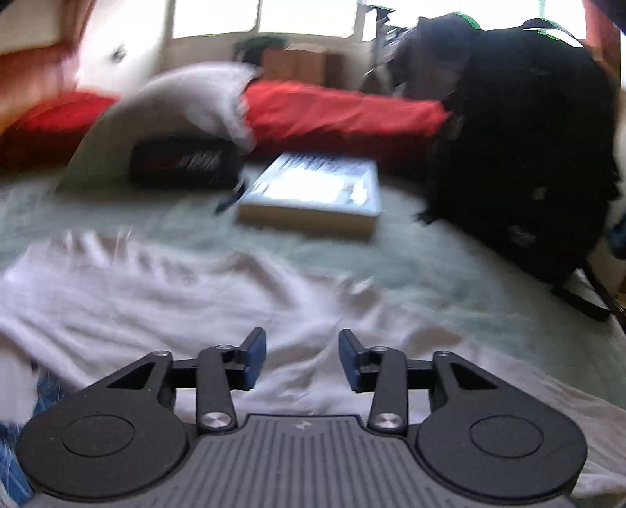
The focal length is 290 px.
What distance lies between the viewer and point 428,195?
46.3cm

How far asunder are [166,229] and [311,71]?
1.467m

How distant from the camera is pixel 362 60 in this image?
5.151 ft

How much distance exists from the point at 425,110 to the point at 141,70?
216.7 cm

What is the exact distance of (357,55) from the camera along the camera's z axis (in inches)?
64.40

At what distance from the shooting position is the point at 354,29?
5.387ft

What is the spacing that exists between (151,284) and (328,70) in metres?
1.632

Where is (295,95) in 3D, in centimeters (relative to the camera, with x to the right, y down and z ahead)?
(-2.1, -50.0, 73.4)

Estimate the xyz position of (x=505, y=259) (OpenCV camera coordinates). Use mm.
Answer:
(303, -13, 361)

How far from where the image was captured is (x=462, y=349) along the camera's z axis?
0.695ft

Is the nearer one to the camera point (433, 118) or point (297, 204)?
point (297, 204)

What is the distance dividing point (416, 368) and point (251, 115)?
69.4 cm

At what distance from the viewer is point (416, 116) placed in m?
0.592

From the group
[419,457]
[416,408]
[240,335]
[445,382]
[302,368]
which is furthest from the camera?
[240,335]

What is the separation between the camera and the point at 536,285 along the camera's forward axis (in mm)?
317

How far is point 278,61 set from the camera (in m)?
1.327

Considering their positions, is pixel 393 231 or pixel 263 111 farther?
pixel 263 111

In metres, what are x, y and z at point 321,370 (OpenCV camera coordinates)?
(0.012, 0.068, 0.186)

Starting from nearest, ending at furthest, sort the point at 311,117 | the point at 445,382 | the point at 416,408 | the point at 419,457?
the point at 419,457 < the point at 445,382 < the point at 416,408 < the point at 311,117

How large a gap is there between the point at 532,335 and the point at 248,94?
0.864m

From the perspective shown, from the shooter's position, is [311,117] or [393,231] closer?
[393,231]

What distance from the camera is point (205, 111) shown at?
475mm

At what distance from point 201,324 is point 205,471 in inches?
7.23
